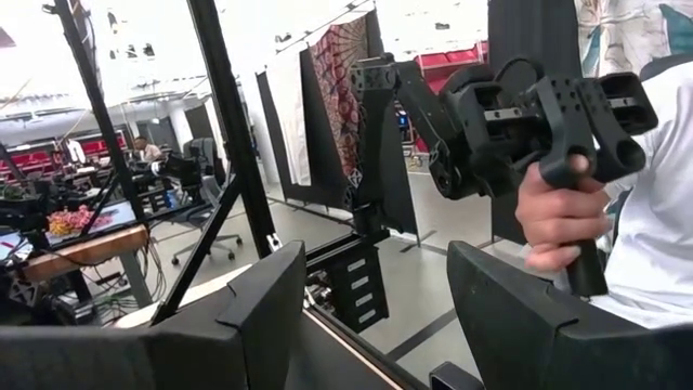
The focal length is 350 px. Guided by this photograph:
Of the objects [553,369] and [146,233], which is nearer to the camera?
[553,369]

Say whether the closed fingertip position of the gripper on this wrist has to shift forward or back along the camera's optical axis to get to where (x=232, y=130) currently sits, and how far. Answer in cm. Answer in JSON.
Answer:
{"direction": "forward", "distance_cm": 50.3}

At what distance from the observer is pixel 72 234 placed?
1507 millimetres

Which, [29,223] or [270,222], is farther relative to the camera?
[29,223]

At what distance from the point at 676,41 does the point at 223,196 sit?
1717 millimetres

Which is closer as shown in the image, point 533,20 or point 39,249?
point 39,249

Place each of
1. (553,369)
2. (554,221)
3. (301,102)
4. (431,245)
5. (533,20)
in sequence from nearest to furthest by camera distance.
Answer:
(553,369)
(554,221)
(533,20)
(431,245)
(301,102)

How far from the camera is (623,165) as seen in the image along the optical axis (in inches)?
9.09

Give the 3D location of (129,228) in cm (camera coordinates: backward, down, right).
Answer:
(-151.8, 13.0, -95.7)

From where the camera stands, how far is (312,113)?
3475 mm

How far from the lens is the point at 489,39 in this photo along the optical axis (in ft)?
6.716

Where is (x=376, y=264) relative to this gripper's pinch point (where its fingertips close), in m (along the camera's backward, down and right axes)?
(-0.688, 0.132, 0.052)

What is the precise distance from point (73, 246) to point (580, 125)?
1725mm

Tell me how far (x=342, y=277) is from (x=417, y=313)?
1378 millimetres

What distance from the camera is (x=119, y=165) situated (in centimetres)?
157.6

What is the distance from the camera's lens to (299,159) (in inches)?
144.87

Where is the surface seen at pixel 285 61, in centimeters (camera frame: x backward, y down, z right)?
(-350.9, -137.3, -63.8)

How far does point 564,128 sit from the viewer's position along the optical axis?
0.773 feet

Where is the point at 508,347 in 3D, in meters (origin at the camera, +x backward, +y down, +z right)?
(-0.074, 0.032, 0.034)

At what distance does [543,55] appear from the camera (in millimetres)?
1776

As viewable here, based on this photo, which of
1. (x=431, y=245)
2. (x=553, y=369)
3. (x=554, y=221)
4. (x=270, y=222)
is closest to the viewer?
(x=553, y=369)

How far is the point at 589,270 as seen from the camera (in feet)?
0.813

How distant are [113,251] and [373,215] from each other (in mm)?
1212

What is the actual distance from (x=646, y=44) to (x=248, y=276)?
181.3 cm

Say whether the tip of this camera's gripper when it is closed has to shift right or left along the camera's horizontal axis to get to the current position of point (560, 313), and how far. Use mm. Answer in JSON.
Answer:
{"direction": "right", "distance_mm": 28}

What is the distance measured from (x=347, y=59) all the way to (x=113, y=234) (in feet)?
6.898

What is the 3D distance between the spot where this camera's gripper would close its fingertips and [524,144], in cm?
21.2
